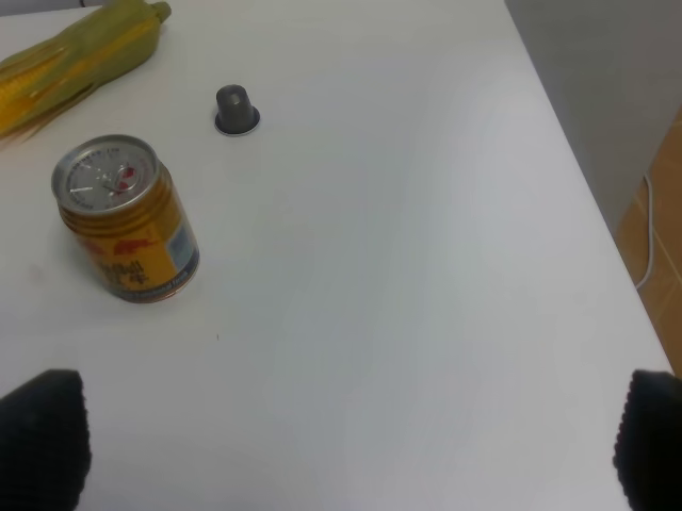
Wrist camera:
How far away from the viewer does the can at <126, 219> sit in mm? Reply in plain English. Relative to the camera, the can at <126, 219> sits at a depth of 363 mm.
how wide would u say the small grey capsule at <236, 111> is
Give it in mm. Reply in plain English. The physical width of the small grey capsule at <236, 111> comes out to 33 mm.
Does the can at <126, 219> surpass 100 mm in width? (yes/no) No.
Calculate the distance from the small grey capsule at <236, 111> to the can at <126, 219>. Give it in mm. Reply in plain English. Taking depth into account, the small grey capsule at <236, 111> and the can at <126, 219> are 176 mm apart.
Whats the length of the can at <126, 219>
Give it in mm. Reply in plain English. Judging from the image, the can at <126, 219> is about 108 mm long.
